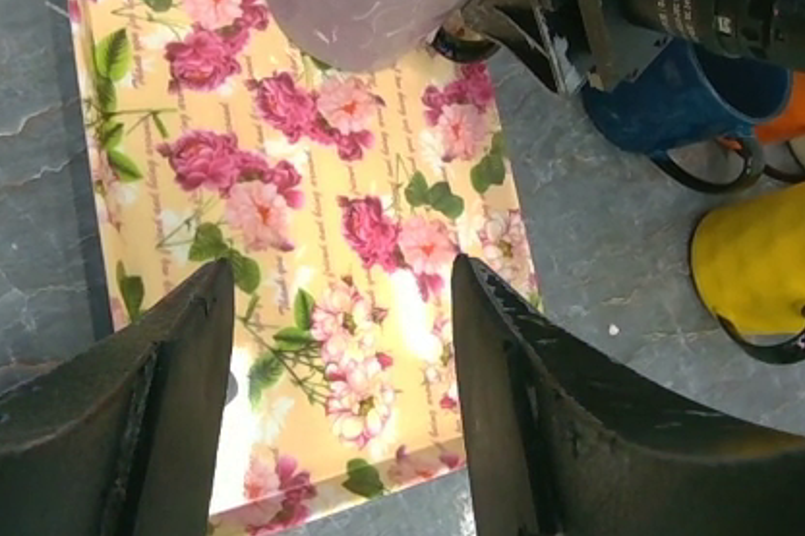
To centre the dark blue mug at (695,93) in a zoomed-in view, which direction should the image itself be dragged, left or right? left
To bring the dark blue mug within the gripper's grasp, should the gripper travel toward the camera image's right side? yes
